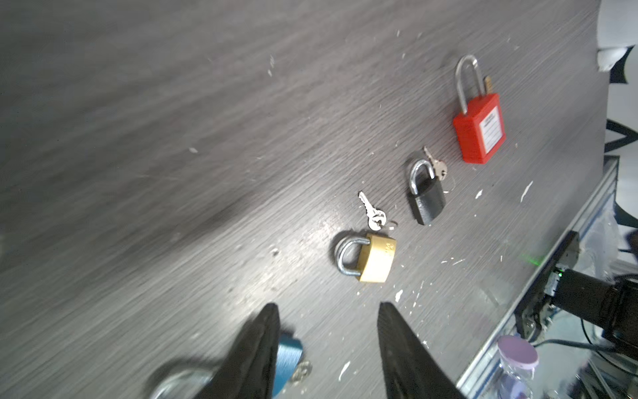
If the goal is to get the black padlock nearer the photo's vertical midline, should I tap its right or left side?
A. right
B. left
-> A
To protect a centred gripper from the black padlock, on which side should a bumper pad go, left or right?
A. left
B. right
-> B
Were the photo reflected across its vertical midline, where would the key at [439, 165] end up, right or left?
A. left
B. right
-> A
